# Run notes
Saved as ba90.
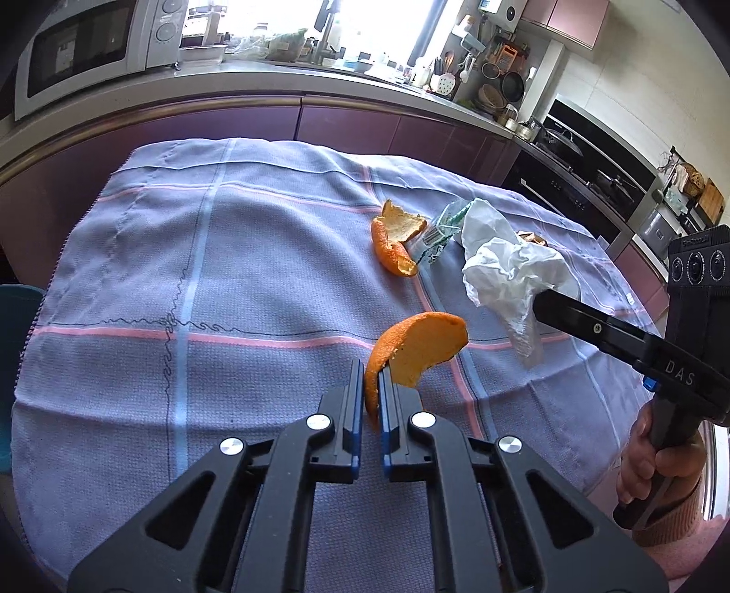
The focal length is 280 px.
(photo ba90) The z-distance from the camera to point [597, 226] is 114.8 cm.
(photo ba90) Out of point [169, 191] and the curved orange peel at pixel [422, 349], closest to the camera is the curved orange peel at pixel [422, 349].
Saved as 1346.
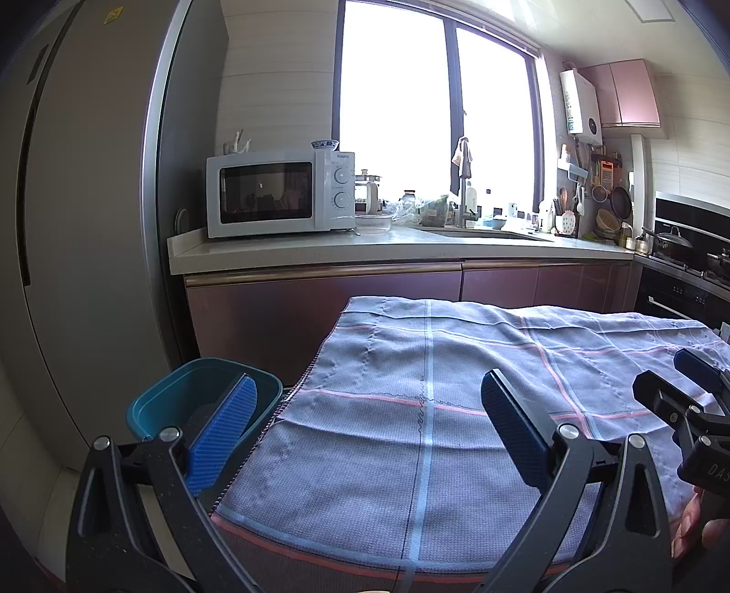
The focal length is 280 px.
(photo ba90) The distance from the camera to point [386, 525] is 9.6 cm.
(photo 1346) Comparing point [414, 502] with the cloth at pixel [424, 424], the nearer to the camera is point [414, 502].
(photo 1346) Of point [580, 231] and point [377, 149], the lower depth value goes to point [377, 149].
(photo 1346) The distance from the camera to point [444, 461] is 18.3 cm.
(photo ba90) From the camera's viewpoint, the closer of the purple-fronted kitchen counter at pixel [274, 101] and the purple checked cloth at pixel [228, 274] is the purple checked cloth.
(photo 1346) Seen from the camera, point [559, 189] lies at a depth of 145.8 cm.
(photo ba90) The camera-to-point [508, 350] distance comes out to 19.8 cm.
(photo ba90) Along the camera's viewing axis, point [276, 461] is 6.1 cm out.
